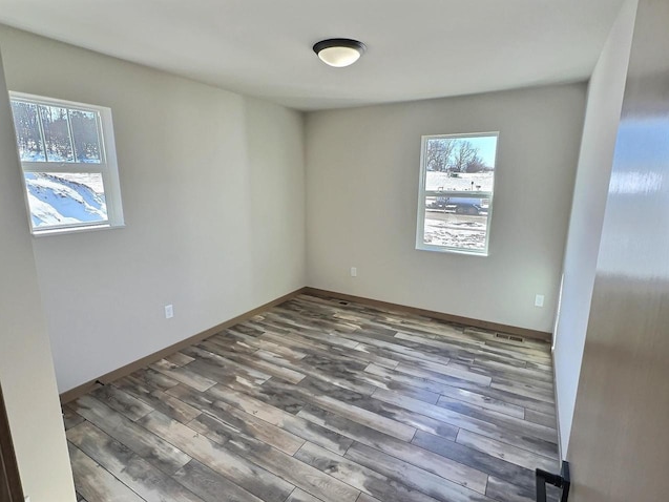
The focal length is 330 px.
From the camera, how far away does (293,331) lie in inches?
141

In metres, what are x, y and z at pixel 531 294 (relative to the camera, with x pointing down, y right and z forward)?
(0.44, 1.99, 3.36)

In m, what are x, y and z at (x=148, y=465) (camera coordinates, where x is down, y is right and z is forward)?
(1.19, -1.03, 1.85)

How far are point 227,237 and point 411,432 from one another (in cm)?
250

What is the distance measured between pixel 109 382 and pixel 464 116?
3.98m

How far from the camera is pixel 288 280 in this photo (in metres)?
4.48

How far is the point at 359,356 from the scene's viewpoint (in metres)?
3.04

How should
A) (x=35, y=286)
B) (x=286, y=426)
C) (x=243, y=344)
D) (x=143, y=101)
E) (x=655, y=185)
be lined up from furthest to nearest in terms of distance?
(x=243, y=344) > (x=143, y=101) > (x=286, y=426) > (x=35, y=286) > (x=655, y=185)

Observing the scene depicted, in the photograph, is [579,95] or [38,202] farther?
[579,95]

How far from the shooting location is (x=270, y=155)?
3.91 metres

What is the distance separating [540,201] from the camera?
10.5 feet

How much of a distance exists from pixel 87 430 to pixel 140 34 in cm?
247

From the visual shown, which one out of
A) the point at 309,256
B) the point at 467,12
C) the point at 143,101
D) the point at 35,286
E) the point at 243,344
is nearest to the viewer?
the point at 35,286

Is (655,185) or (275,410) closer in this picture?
(655,185)

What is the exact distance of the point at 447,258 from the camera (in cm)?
371

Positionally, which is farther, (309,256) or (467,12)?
(309,256)

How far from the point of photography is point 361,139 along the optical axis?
398 cm

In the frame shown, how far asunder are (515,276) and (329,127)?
8.98 feet

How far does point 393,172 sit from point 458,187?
0.74 metres

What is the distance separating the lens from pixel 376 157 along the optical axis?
3931mm

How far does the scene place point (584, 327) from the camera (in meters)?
1.65

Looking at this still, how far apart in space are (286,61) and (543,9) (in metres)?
1.60

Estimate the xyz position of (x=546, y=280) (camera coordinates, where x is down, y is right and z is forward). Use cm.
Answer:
(29, 208, 327)
